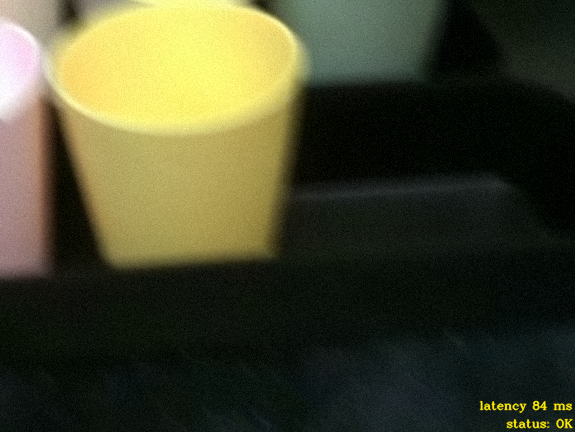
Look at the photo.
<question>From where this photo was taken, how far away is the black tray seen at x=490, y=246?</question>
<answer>Close to 274 millimeters.</answer>
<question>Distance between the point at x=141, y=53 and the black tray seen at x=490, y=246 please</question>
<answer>Somewhere around 121 millimeters.</answer>
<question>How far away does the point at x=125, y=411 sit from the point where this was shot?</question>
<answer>About 274 millimeters.</answer>
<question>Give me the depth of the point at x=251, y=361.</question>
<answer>It's 290 millimeters away.</answer>
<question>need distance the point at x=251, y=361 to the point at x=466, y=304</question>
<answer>Close to 68 millimeters.</answer>
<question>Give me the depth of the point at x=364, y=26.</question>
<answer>332 millimeters, roughly.</answer>
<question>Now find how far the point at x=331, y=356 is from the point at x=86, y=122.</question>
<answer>I'd say 111 millimeters.</answer>
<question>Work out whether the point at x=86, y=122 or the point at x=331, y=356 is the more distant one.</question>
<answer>Farther: the point at x=331, y=356</answer>
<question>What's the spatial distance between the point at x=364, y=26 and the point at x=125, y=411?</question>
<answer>Looks like 161 millimeters.</answer>
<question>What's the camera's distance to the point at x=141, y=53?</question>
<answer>Roughly 285 millimeters.</answer>
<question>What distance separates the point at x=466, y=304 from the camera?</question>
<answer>Somewhere near 293 millimeters.</answer>
